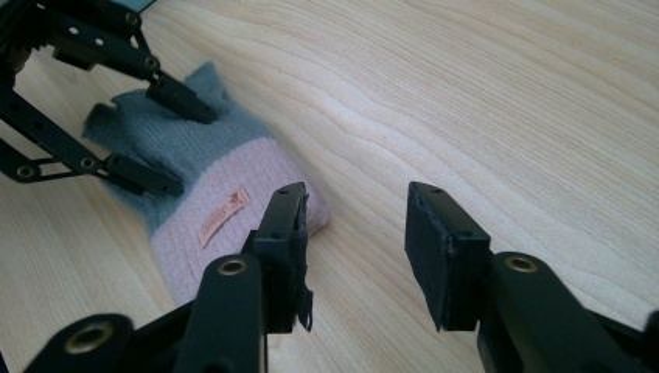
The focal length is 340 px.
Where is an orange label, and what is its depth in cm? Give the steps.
Position in the image: (237, 201)
Edge pixels: (199, 238), (244, 193)
Apparent size = sqrt((244 - 199)^2 + (238 - 193)^2) = 64 px
Actual size ≈ 3.2 cm
Distance from the camera = focal length * actual size / apparent size = 340 * 3.2 / 64 = 17.0 cm
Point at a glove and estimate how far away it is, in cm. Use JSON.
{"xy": [232, 165], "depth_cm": 18.0}
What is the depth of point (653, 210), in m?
0.16
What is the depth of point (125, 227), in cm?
20.6
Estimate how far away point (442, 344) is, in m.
0.15
